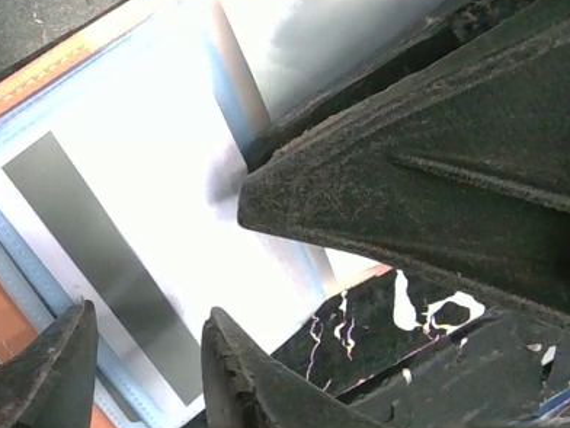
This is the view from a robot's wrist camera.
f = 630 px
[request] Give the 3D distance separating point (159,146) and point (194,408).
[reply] Approximately 7.9 centimetres.
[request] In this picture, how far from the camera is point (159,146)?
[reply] Approximately 14.5 centimetres.
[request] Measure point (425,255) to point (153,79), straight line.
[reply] Approximately 7.0 centimetres.
